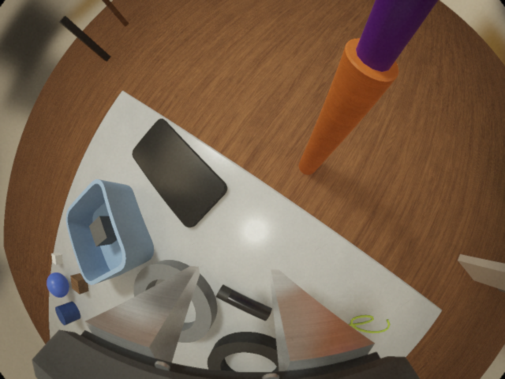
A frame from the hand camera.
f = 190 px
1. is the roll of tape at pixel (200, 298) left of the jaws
yes
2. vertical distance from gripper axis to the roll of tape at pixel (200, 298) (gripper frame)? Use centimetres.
down 8
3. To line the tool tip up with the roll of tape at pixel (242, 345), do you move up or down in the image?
down
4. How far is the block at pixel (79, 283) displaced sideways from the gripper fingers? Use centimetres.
left 30
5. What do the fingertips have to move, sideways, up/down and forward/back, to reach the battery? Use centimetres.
right 0, down 8, forward 6
